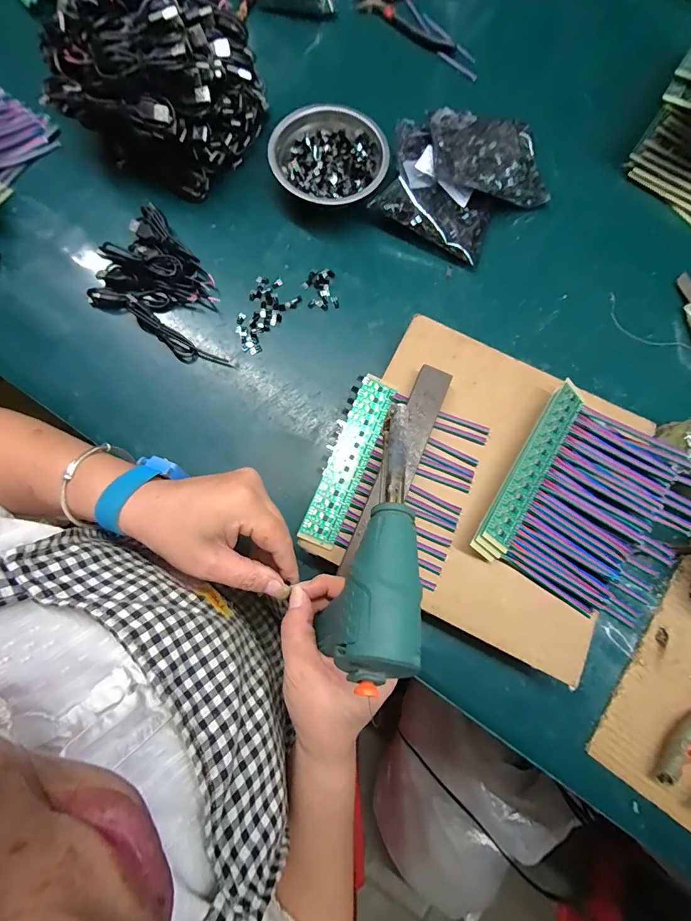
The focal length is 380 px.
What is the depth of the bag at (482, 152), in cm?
44.2
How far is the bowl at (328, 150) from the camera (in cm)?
44.0
